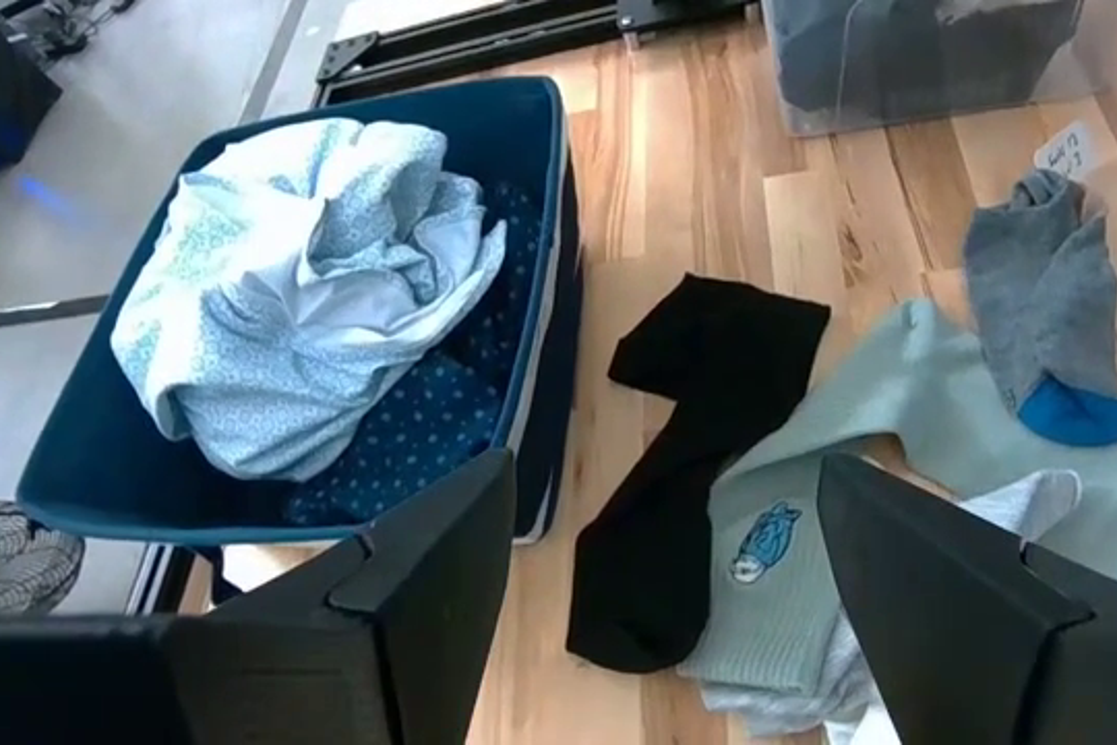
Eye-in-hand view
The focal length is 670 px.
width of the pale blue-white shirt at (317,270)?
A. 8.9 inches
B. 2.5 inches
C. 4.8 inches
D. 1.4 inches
A.
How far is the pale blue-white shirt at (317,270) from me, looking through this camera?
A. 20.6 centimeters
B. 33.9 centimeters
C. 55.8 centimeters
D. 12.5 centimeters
B.
